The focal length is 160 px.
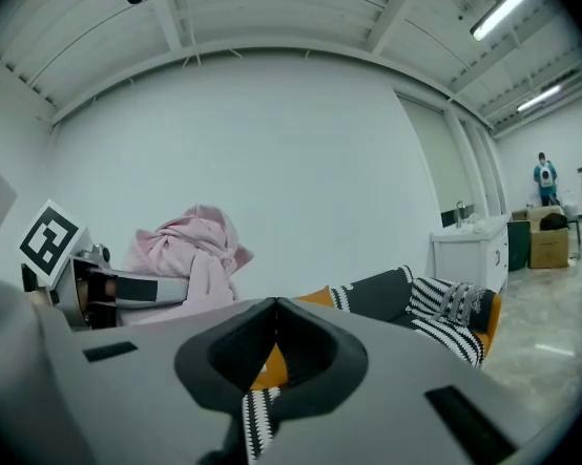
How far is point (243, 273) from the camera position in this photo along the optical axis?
2.838 ft

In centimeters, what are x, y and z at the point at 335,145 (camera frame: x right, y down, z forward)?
(31.4, -59.5, 98.0)

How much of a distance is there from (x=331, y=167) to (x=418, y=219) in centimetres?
82.5

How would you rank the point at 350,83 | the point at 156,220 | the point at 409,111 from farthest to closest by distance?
the point at 409,111, the point at 350,83, the point at 156,220

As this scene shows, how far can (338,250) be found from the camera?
96.4 centimetres

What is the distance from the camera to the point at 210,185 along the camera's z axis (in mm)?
840

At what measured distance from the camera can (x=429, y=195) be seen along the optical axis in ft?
3.62

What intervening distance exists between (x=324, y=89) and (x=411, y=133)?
0.89m

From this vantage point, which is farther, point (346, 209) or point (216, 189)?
point (346, 209)

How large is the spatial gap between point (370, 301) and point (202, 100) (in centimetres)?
178.9

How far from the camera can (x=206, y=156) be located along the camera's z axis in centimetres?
83.9

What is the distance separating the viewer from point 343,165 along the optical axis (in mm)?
984

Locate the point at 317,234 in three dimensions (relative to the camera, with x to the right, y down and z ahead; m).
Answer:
(0.160, 0.014, 0.945)

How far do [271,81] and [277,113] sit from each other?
0.36 m

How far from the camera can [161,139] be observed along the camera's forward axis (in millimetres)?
782

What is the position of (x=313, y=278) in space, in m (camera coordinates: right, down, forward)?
(0.135, 0.277, 0.934)

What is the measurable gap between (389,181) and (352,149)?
1.183ft

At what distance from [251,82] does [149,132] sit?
0.86 m

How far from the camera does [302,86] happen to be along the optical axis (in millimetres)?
956

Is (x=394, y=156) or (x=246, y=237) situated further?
(x=394, y=156)

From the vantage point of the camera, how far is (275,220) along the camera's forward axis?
0.91m

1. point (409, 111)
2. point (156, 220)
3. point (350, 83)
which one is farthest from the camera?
point (409, 111)
